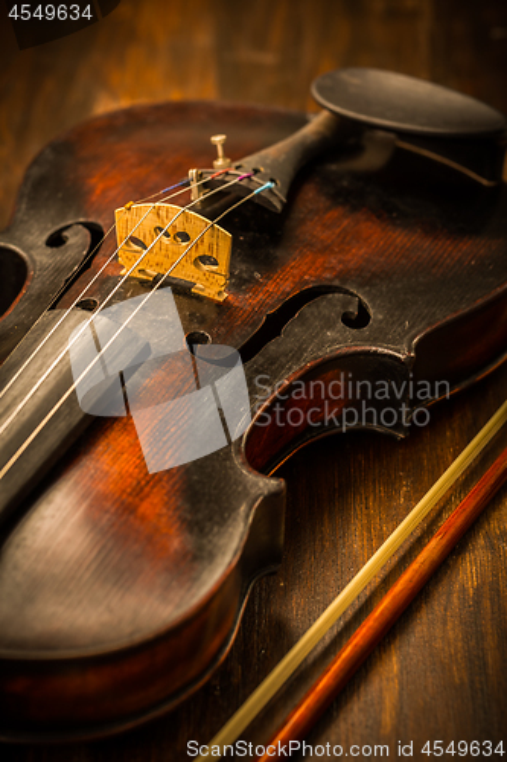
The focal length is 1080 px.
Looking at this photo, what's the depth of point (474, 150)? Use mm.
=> Around 420 millimeters.
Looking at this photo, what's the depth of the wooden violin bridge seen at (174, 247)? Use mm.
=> Around 350 millimeters.
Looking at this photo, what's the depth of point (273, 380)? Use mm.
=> Around 336 millimeters.
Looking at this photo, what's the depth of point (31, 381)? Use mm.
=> Around 319 millimeters.
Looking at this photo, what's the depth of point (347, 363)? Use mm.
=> Around 355 millimeters.
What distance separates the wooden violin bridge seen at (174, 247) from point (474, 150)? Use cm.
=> Roughly 14.0 centimeters in a straight line.
